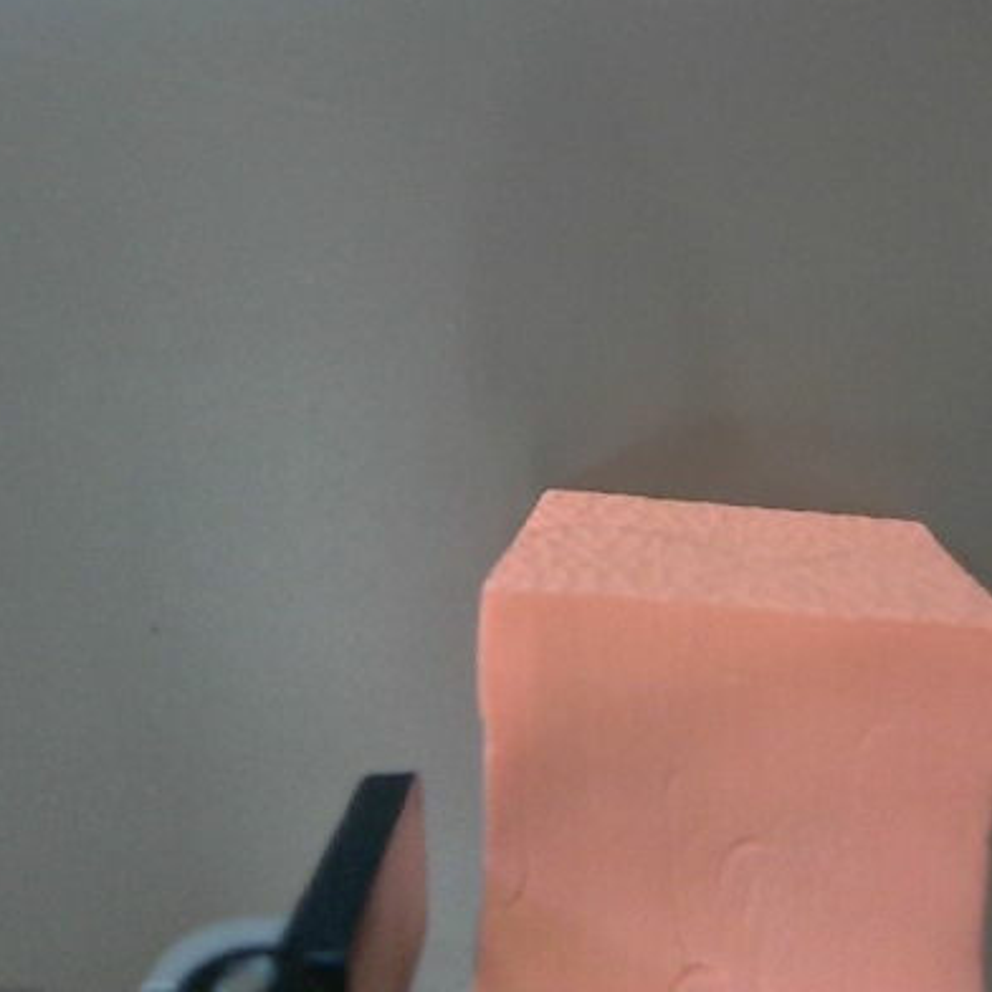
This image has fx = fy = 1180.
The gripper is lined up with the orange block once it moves 0 inches to the right and 1 inch up.
